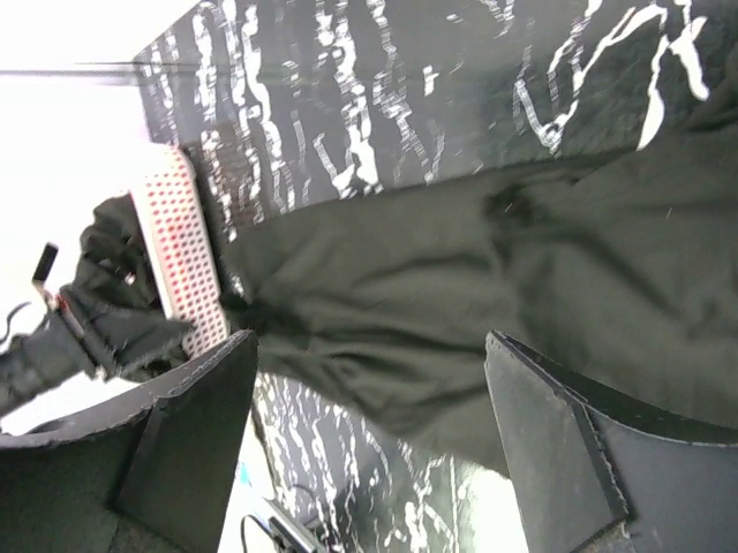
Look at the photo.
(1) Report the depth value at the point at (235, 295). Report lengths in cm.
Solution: 53.1cm
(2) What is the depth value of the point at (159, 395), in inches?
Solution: 3.6in
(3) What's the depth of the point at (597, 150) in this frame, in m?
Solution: 0.216m
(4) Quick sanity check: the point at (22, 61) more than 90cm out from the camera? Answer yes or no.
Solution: no
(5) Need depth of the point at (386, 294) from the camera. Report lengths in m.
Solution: 0.355m
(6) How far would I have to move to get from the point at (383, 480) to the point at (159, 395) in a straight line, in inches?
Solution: 16.2in
